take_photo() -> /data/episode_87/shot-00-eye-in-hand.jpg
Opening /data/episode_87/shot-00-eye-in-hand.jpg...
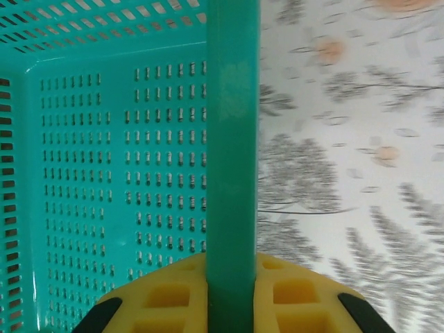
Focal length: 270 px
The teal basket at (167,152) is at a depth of 16.5 centimeters.
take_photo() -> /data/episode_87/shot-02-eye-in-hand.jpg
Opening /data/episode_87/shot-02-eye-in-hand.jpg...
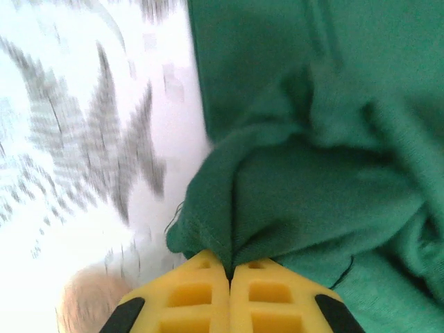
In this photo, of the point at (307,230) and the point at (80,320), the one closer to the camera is the point at (307,230).
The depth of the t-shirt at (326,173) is 10.7 centimeters.
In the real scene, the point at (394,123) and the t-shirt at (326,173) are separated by 3.7 centimeters, point to point.
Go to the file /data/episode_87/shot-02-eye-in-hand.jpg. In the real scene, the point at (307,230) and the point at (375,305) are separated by 5.3 centimeters, point to point.
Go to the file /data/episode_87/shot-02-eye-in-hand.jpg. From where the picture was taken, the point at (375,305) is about 11.1 centimeters away.
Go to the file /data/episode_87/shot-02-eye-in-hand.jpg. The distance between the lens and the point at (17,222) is 12.0 centimeters.
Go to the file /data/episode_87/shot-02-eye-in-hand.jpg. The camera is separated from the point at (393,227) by 10.8 centimeters.
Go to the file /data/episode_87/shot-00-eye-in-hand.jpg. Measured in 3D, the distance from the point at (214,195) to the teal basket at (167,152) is 10.9 centimeters.
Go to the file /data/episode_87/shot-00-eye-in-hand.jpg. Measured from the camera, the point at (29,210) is 21.0 centimeters away.
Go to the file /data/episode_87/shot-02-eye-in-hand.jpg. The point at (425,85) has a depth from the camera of 12.3 centimeters.
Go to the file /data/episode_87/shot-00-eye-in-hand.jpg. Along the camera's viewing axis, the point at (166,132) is 16.4 centimeters out.
